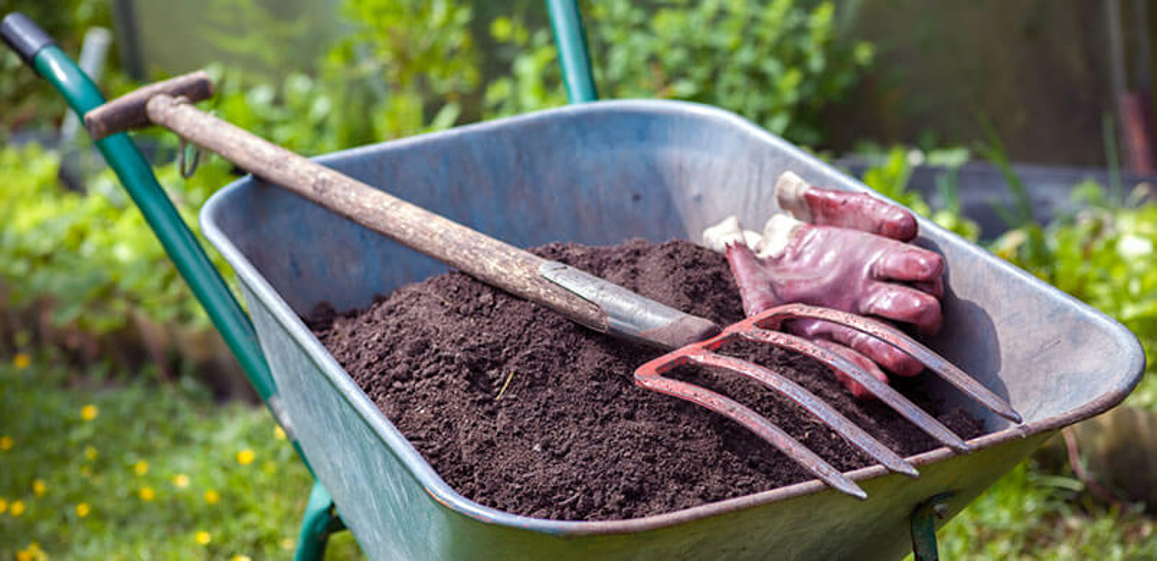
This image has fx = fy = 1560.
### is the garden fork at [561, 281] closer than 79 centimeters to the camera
nope

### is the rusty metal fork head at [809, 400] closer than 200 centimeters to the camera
yep

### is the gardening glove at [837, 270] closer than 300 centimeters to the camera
yep

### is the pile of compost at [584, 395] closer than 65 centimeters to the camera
nope

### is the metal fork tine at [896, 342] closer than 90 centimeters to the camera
nope

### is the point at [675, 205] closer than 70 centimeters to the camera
nope

